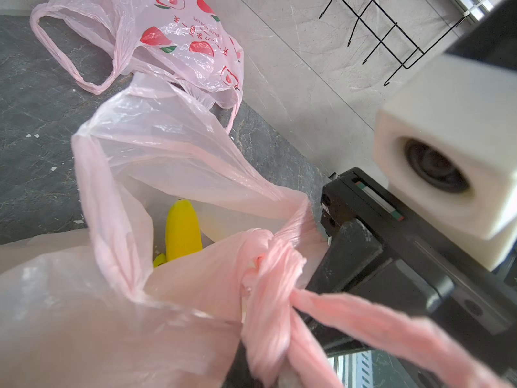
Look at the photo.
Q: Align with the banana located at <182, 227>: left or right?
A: Left.
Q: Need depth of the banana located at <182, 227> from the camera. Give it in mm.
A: Around 219 millimetres.
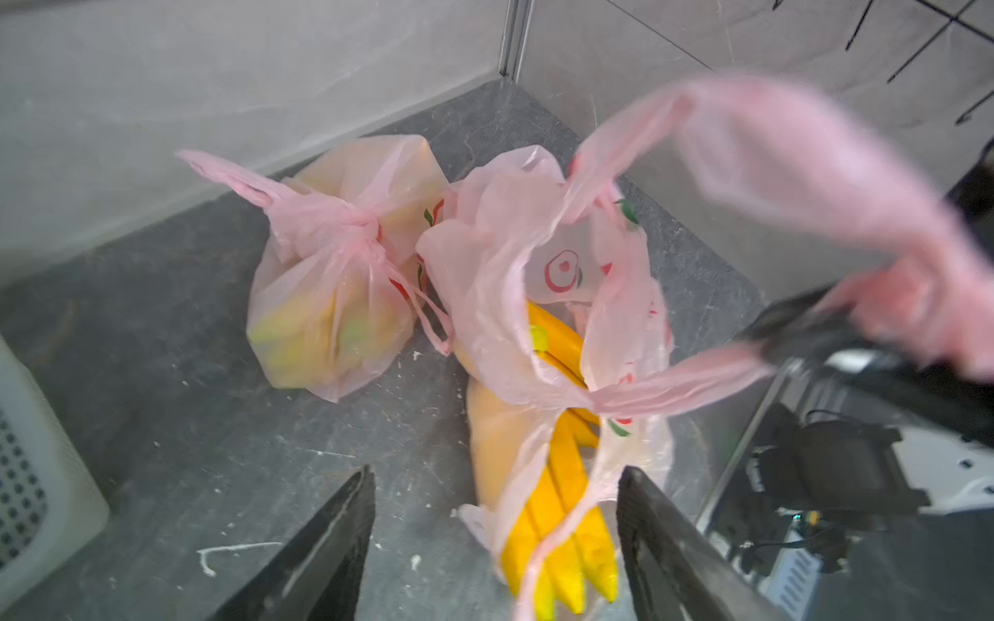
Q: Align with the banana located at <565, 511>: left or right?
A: Right.
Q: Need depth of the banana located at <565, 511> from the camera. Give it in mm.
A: Around 275 millimetres.
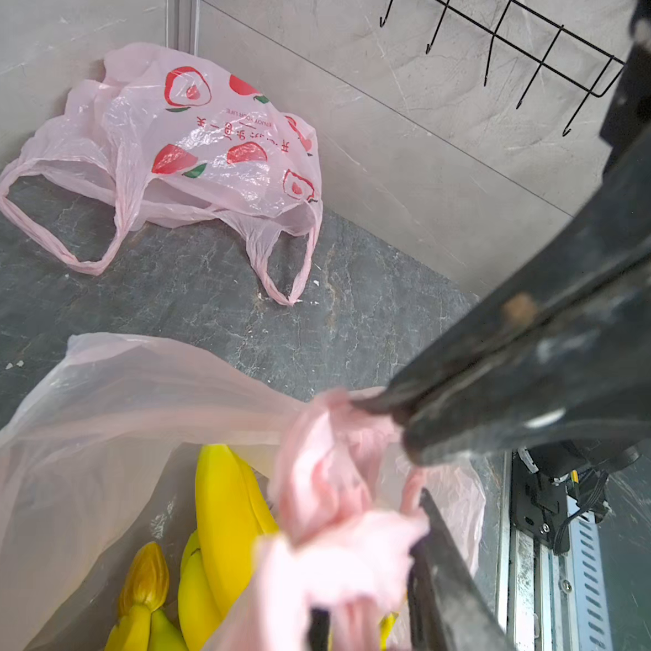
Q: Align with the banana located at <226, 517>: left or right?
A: Left.
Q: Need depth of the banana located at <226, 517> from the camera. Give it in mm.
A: Around 238 millimetres.
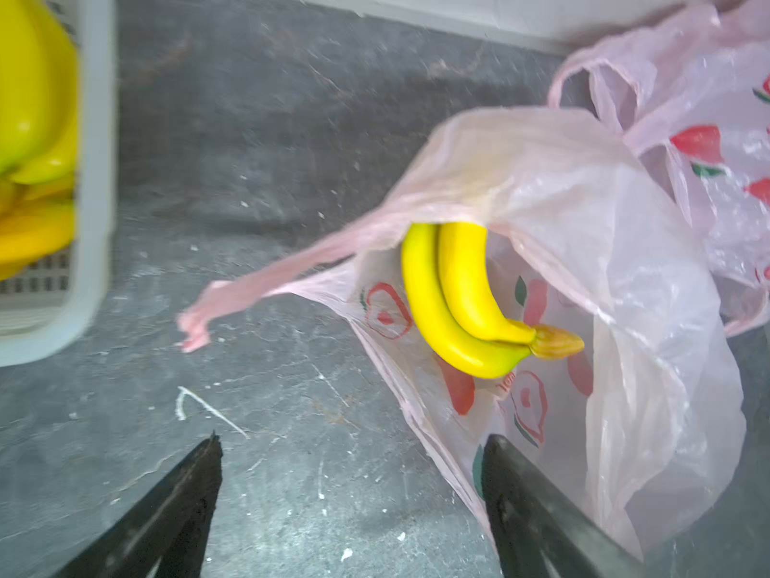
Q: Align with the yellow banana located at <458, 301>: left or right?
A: Right.
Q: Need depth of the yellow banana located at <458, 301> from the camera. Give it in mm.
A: Around 251 millimetres.
